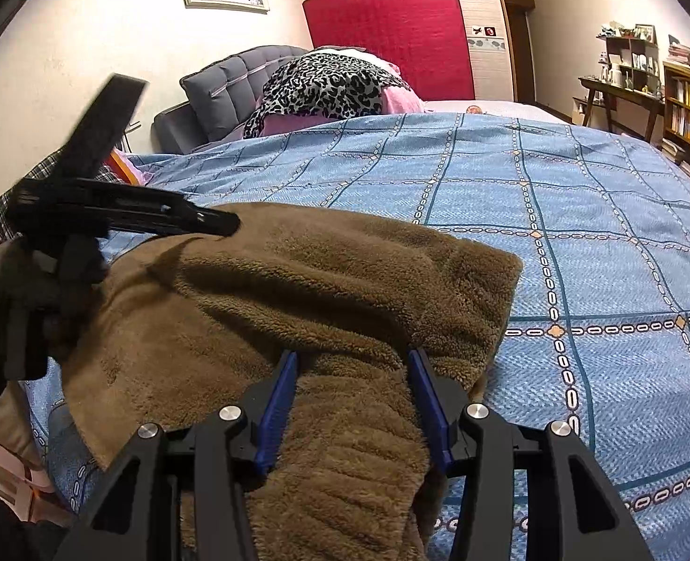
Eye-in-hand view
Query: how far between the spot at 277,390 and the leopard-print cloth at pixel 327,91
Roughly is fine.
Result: 112 centimeters.
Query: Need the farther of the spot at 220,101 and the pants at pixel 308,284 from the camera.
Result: The spot at 220,101.
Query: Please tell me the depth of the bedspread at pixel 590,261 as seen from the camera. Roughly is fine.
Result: 19 centimeters.
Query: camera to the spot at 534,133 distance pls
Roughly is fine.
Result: 44 centimeters.
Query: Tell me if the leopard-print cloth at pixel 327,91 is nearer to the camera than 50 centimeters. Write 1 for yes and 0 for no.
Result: 0
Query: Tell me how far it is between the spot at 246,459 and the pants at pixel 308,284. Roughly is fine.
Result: 8 centimeters.
